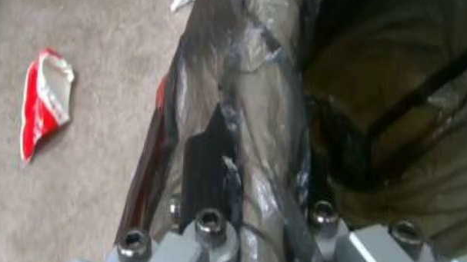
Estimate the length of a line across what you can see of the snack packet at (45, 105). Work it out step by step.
True size ≈ 8.3 cm
Edge pixels: (23, 103), (70, 109)
Apparent size = √((70 − 23)² + (109 − 103)²) = 47 px
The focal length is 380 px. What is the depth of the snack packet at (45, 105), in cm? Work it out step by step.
Depth = focal length × true size ÷ apparent size = 380 × 8.3 ÷ 47 = 67.1 cm
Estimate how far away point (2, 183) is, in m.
0.655
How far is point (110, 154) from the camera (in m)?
0.630
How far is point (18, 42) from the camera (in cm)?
82.0
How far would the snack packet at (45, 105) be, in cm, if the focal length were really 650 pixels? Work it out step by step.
Depth = focal length × true size ÷ apparent size = 650 × 8.3 ÷ 47 = 114.8 cm
